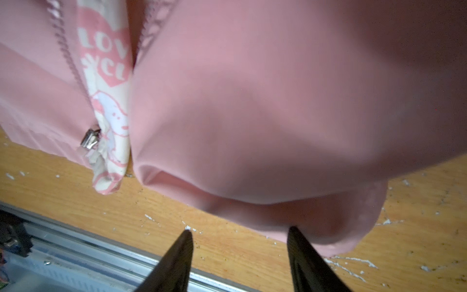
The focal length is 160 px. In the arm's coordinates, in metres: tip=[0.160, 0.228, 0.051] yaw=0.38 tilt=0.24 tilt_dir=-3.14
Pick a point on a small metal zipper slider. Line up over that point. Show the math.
Small metal zipper slider: pixel (90, 141)
Spot straight below the gripper: (248, 185)
Gap right in the image ~ -0.129 m
Gap up in the image ~ 0.034 m
Image right, in the arm's axes = (cos(yaw), sin(yaw)) = (cos(0.38), sin(0.38)) = (0.929, 0.371)
Image up, in the arm's axes = (-sin(yaw), cos(yaw)) = (-0.371, 0.929)
Move = gap right * image right + gap up * image up = -0.129 * (0.929, 0.371) + 0.034 * (-0.371, 0.929) = (-0.132, -0.016) m
New position = tip + move = (0.160, 0.228) + (-0.132, -0.016) = (0.028, 0.212) m
Distance to move = sqrt((-0.132)**2 + (-0.016)**2) = 0.133 m
Lined up to begin with (within 0.02 m)? 0.133 >= 0.02, so no
